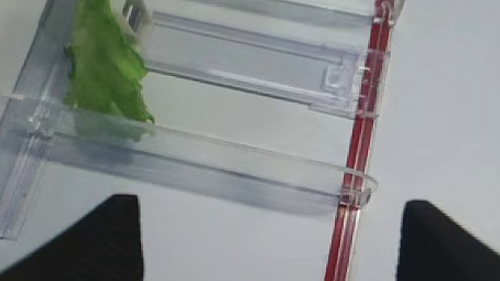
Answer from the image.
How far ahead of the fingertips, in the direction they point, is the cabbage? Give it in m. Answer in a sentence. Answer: Only counting the approach direction, the cabbage is forward of the fingertip plane by 0.112 meters.
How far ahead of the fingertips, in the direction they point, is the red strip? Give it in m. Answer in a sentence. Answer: Only counting the approach direction, the red strip is forward of the fingertip plane by 0.151 meters.
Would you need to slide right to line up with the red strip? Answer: yes
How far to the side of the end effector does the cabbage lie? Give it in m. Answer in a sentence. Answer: The side offset from the fingertips to the cabbage works out to 0.072 meters to the left.
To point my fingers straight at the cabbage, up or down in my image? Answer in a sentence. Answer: For the fingers to point right at the cabbage, the wrist-cam view says move up.
